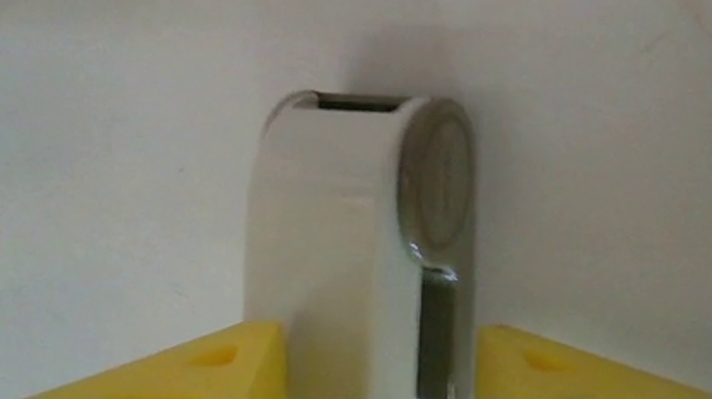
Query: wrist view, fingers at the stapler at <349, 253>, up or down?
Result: Up
